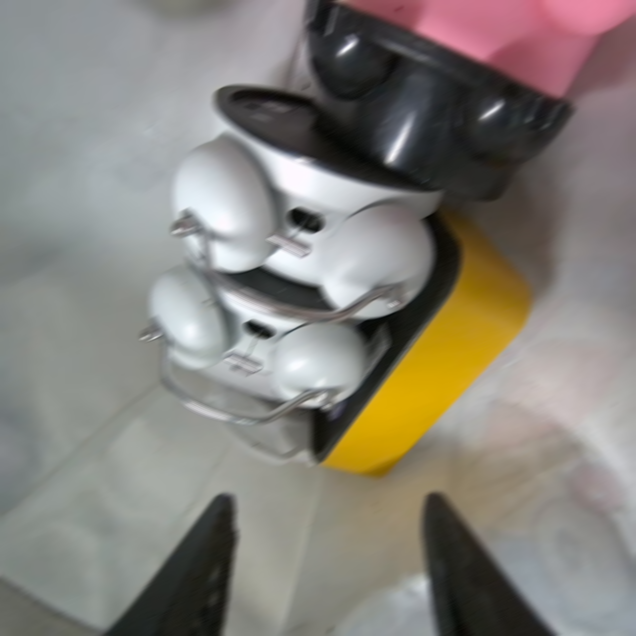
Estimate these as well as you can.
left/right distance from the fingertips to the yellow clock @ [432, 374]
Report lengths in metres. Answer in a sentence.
For the fingers to line up with the yellow clock @ [432, 374], the hand should shift 0.045 m right.

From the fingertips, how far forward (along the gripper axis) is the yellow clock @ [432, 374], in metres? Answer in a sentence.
Along the tool axis, the yellow clock @ [432, 374] sits beyond the tool tip by 0.057 m.

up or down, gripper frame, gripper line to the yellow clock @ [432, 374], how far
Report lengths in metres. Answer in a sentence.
To bring the jaws onto the yellow clock @ [432, 374] vertically in the wrist view, the gripper should travel 0.001 m up.

